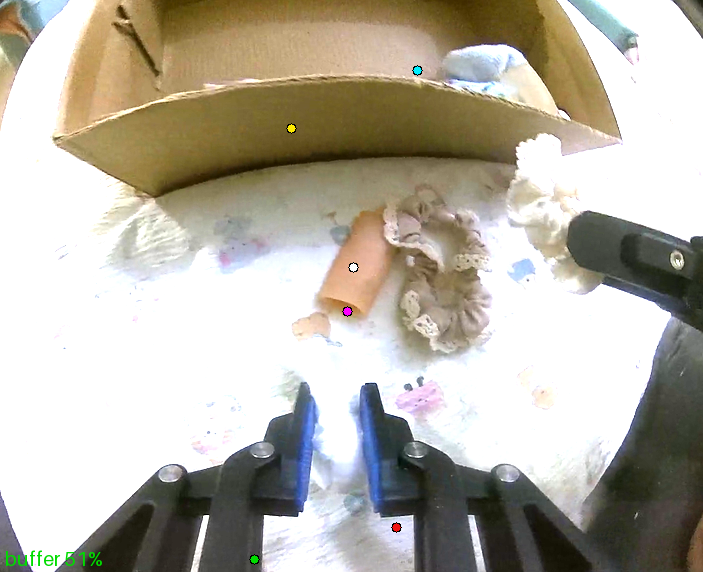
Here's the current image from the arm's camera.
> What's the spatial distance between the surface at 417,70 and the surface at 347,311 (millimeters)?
184
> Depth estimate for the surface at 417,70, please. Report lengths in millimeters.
180
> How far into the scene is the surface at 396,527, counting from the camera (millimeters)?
98
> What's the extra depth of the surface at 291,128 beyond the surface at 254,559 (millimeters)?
68
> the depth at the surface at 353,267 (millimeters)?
136
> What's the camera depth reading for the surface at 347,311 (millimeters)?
137
